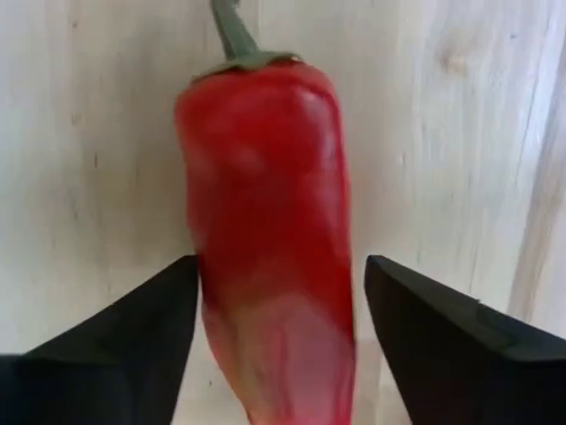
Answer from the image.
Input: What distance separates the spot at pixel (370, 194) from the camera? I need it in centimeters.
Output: 11.8 cm
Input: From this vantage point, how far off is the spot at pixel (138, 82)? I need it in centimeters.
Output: 9.8 cm
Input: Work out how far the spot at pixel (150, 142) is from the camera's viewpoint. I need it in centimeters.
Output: 10.3 cm
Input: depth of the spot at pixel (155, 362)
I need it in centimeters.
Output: 7.1 cm
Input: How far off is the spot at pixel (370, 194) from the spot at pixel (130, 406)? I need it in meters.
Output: 0.085 m
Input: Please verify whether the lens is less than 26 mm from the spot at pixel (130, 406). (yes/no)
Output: no
